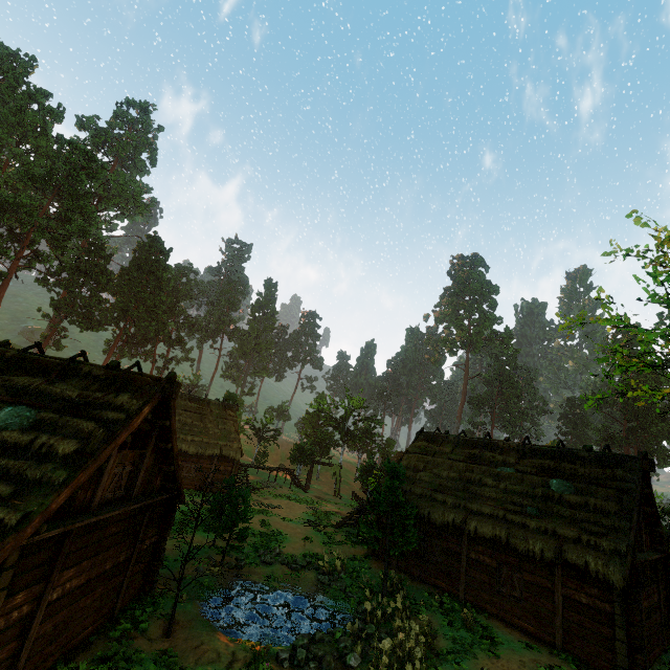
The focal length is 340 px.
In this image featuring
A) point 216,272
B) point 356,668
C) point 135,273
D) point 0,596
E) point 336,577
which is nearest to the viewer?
point 0,596

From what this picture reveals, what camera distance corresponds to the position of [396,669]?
11203 mm

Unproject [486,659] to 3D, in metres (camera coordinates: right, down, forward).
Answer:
(5.33, 11.42, 11.80)

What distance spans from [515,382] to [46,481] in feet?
245

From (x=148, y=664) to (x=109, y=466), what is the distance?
5.70 m

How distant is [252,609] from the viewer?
14.9 m

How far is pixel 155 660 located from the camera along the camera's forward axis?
982 cm

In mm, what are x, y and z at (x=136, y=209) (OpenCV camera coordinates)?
(-36234, -22850, 61188)

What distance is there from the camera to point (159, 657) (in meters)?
9.97

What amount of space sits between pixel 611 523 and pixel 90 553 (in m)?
18.4

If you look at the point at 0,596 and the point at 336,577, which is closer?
the point at 0,596

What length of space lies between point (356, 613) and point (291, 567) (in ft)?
14.0

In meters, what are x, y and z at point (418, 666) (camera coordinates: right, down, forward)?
(2.66, 10.60, 10.72)

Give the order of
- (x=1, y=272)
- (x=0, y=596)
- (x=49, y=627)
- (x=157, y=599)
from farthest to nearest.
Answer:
1. (x=1, y=272)
2. (x=157, y=599)
3. (x=49, y=627)
4. (x=0, y=596)

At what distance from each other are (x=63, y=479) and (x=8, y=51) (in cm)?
8456

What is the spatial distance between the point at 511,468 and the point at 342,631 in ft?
37.8

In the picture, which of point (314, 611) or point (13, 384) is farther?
point (314, 611)

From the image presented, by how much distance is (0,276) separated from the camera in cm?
3794

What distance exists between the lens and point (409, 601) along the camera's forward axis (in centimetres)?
1584

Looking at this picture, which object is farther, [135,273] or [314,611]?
[135,273]

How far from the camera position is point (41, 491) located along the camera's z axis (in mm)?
7664

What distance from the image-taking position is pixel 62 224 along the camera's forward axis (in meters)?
45.3

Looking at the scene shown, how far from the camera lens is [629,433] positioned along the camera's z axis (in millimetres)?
55281
